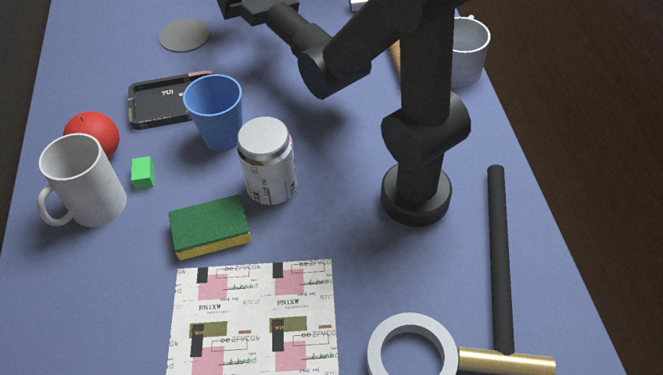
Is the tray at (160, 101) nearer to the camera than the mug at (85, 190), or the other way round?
The mug.

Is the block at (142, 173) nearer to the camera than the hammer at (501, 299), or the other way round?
The hammer.

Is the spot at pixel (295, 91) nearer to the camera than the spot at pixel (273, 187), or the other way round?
The spot at pixel (273, 187).

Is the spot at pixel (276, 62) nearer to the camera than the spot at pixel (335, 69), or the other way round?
The spot at pixel (335, 69).

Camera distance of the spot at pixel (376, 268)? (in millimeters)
797 millimetres.

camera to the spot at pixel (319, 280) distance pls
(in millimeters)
788 millimetres.

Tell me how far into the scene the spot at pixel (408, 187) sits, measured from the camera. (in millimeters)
797 millimetres.

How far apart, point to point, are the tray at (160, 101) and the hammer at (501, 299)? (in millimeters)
631 millimetres.

